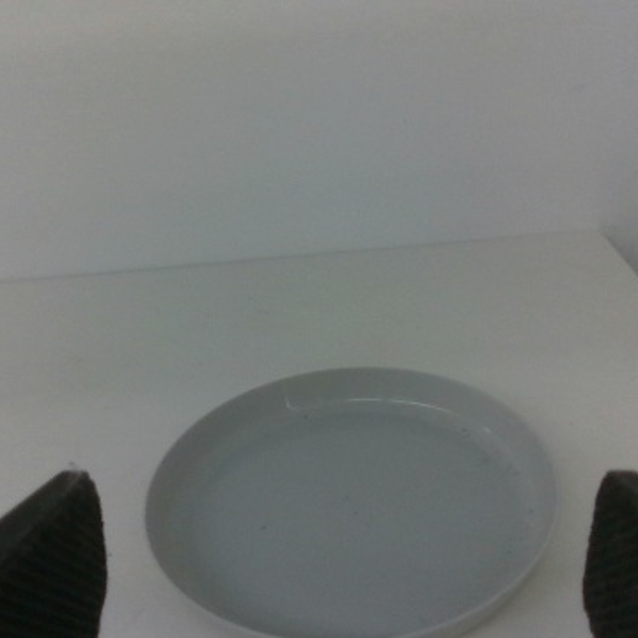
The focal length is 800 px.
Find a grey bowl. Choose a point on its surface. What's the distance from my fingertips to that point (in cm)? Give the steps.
Where the fingertips would meet: pixel (348, 530), depth ≈ 11.9 cm
Grey bowl: pixel (351, 498), depth ≈ 37.8 cm
Ahead = object depth - fingertip depth = 37.8 - 11.9 = 25.9 cm
Right of the fingertips ≈ 1.6 cm
Down from the fingertips ≈ 5.4 cm
Distance = √(ahead² + right² + down²) = √(25.9² + 1.6² + 5.4²) = 26.5 cm
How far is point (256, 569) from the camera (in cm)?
34.3
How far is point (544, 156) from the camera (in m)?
0.610
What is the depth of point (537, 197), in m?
0.626
